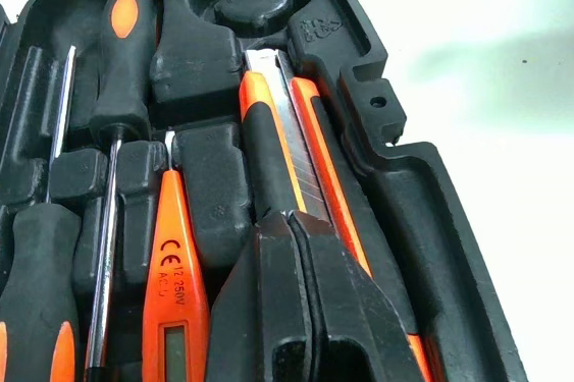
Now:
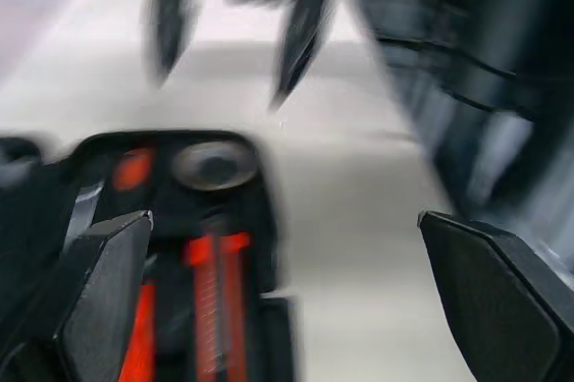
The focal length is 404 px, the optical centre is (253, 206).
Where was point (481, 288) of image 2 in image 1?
on the gripper
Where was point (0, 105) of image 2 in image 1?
out of view
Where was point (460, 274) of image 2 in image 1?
on the gripper
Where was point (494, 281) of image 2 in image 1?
on the gripper
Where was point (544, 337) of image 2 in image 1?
on the gripper
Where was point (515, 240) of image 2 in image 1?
on the gripper
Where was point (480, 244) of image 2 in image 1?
on the gripper
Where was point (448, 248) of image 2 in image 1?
on the gripper
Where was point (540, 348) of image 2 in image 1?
on the gripper
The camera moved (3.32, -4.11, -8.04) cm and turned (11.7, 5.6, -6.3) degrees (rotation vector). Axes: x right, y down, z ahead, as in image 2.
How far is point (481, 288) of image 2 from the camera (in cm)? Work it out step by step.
In image 1: it moves with the camera, so can't triangulate
Depth by eye: about 7.6 cm
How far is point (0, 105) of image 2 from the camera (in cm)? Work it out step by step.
In image 1: out of view, so can't triangulate
Depth by eye: about 33.1 cm
